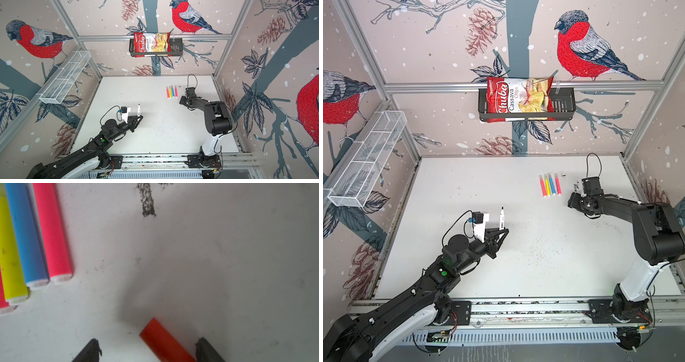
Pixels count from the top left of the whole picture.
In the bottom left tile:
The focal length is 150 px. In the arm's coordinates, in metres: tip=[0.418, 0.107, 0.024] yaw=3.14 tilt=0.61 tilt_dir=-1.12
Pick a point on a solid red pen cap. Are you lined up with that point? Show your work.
Solid red pen cap: pixel (168, 352)
Spot straight below the gripper: (150, 340)
Offset right in the image ≈ 0.013 m
Offset up in the image ≈ -0.006 m
Image right, in the arm's axes = (cos(yaw), sin(yaw)) = (cos(3.14), sin(3.14)) = (-1.000, 0.002)
Image up, in the arm's axes = (-sin(yaw), cos(yaw)) = (-0.002, -1.000)
Move = offset right × image right + offset up × image up = 0.013 × (-1.000, 0.002) + (-0.006) × (-0.002, -1.000) = (-0.013, 0.006) m
New position = tip + move = (0.418, 0.107) + (-0.013, 0.006) = (0.405, 0.113) m
Distance to move = √((-0.013)² + 0.006²) = 0.014 m
Lined up (within 0.02 m)? 0.014 < 0.02, so yes
